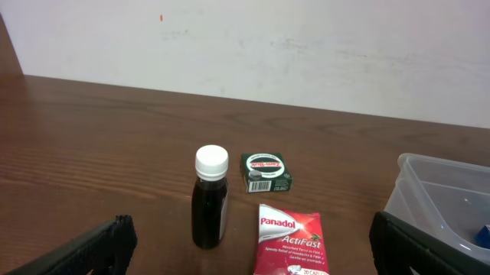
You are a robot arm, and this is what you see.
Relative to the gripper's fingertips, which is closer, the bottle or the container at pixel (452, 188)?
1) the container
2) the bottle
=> 2)
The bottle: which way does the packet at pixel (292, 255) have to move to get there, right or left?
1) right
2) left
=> 2)
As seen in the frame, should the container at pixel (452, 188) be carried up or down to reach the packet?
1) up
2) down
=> 2)
